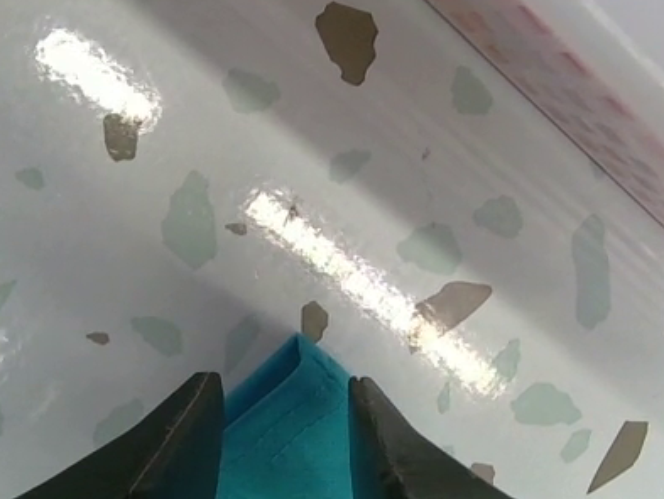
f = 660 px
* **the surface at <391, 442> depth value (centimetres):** 10.0
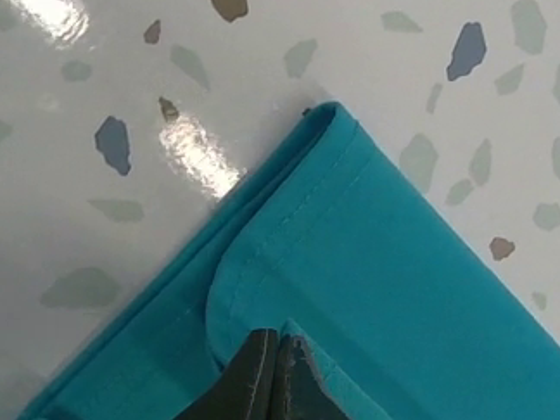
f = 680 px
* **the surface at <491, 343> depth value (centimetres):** 23.5
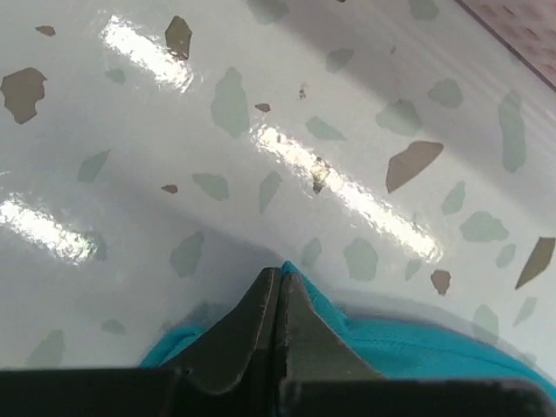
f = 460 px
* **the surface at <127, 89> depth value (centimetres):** 14.8
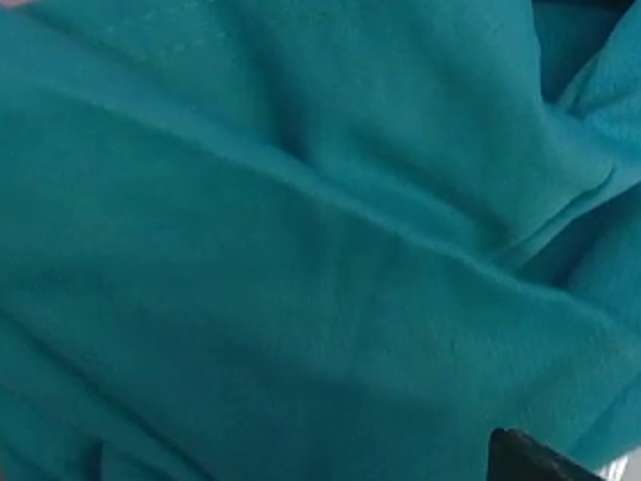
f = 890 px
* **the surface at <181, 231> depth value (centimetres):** 15.1
